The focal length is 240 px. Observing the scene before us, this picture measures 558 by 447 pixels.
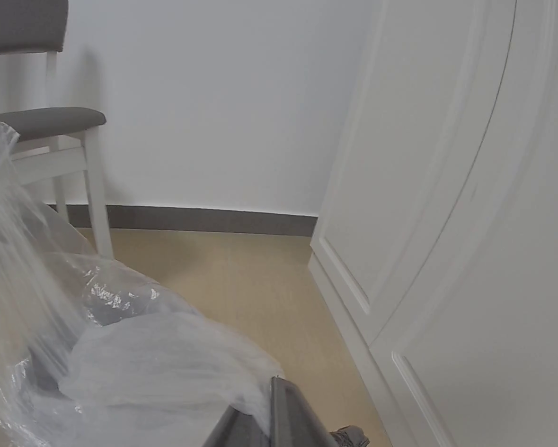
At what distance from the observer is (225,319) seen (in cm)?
55.3

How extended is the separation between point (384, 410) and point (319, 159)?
0.78m

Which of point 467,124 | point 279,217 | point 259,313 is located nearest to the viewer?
point 467,124

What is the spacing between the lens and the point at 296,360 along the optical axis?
19.16 inches

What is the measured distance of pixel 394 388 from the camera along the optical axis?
357 mm

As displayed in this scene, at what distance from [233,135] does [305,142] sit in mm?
244

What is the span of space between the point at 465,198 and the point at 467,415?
29.9 centimetres

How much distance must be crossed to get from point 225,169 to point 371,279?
58.3cm

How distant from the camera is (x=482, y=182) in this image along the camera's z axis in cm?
26.8

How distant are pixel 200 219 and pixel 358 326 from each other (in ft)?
2.13

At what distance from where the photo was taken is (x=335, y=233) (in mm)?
641

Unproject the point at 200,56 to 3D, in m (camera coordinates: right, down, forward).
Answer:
(-0.222, -0.501, 0.633)

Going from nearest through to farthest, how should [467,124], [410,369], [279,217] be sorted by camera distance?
[467,124] < [410,369] < [279,217]

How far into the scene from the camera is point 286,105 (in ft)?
2.49

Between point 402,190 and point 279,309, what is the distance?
0.42 meters

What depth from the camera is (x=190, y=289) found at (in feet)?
2.01

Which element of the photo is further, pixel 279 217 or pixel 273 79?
pixel 279 217

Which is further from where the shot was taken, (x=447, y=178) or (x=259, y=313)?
(x=259, y=313)

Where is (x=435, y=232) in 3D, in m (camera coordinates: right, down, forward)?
(0.241, 0.008, 0.340)

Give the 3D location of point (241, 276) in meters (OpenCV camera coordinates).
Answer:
(-0.114, 0.157, 0.711)

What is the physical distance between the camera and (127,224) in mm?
804

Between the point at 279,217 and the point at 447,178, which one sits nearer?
the point at 447,178

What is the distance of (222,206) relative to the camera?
872 millimetres
